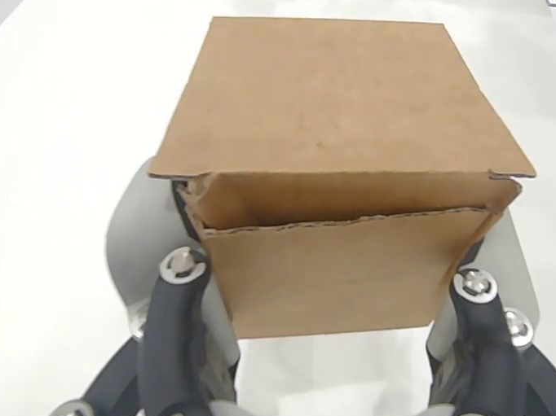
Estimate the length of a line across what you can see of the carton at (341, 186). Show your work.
Real size ≈ 10.8 cm
Opposite edges: (341, 19), (341, 331)
Apparent size = 331 − 19 = 312 px
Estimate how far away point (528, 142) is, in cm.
33.4
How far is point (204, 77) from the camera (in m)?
0.11
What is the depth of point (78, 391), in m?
0.22
